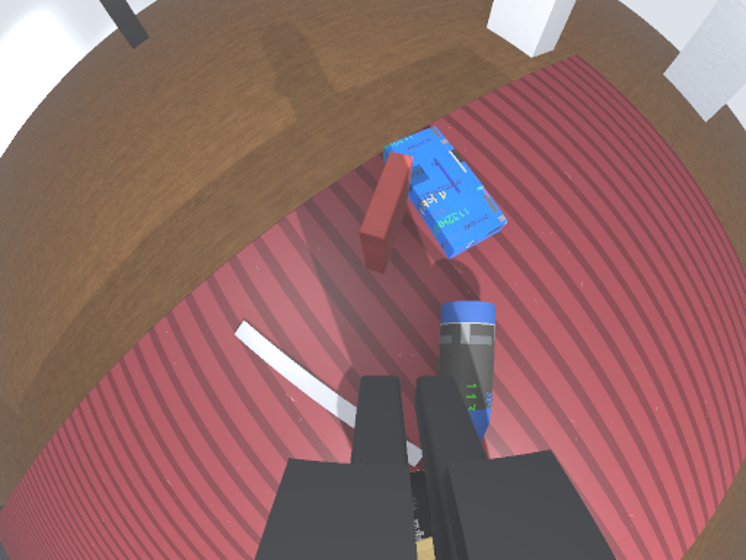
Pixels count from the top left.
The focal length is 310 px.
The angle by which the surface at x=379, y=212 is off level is 0 degrees.
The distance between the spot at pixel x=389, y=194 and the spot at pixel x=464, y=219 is 8.6 cm.
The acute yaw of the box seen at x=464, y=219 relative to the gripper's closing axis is 60 degrees.
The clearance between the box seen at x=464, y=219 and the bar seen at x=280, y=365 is 14.6 cm.
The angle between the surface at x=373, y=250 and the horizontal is 90 degrees.
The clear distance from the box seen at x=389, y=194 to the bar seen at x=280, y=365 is 9.9 cm.
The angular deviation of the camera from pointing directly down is 14 degrees.
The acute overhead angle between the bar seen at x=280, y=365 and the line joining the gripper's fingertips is 34 degrees.
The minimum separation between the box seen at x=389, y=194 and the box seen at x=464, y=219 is 0.9 cm.
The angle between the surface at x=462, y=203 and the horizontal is 0 degrees.
